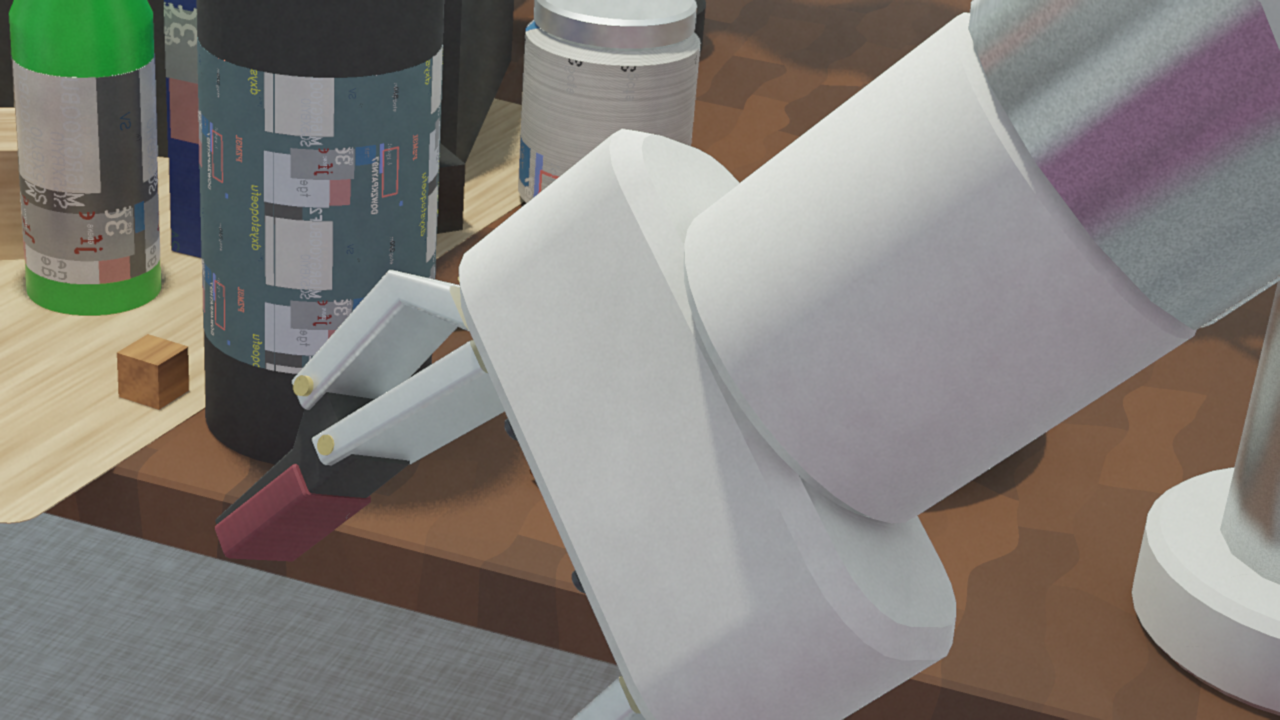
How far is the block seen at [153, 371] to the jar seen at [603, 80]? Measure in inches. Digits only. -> 10.5
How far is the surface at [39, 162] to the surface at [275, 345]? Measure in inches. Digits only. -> 6.5
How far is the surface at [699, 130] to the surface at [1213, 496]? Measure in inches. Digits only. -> 18.2
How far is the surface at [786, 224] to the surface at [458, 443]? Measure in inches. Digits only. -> 18.4
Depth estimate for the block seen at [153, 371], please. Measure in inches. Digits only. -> 32.1
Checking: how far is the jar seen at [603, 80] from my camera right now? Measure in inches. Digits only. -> 38.2
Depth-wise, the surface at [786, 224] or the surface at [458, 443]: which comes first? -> surface at [786, 224]
